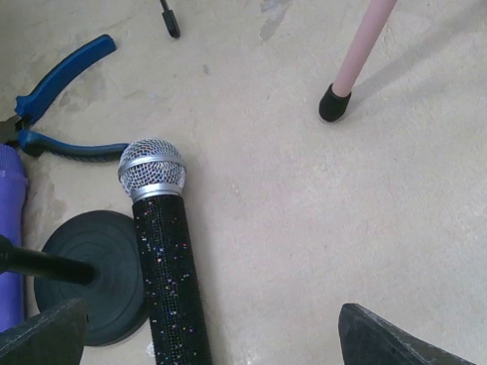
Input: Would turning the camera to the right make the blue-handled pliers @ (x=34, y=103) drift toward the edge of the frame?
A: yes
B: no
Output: A
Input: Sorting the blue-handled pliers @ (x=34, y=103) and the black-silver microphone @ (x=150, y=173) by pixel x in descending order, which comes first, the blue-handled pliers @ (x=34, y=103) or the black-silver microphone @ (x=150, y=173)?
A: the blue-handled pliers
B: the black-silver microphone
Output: B
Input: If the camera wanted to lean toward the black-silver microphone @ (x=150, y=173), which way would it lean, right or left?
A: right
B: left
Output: B
